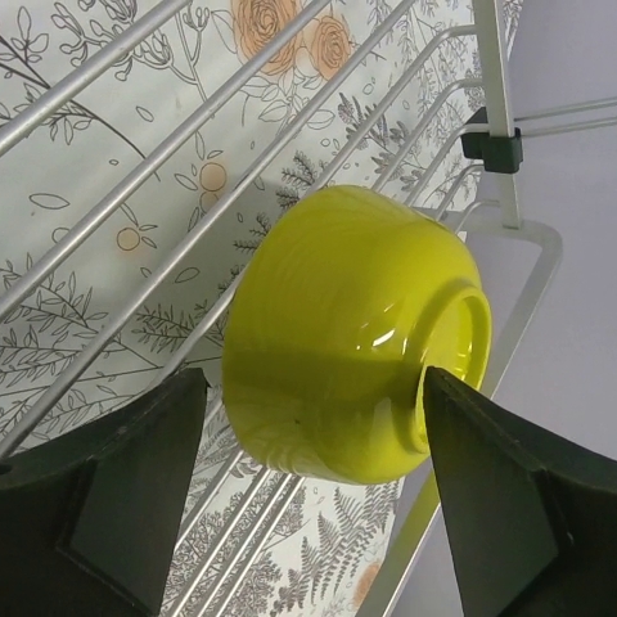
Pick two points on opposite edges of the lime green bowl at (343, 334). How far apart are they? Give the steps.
Physical size ≈ 9.4 cm
Edge pixels: (291, 471), (420, 214)
Size in the image = √((420 - 291)² + (471 - 214)²) = 288 px
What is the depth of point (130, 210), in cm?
17.0
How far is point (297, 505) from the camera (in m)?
0.301
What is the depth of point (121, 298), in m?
0.175
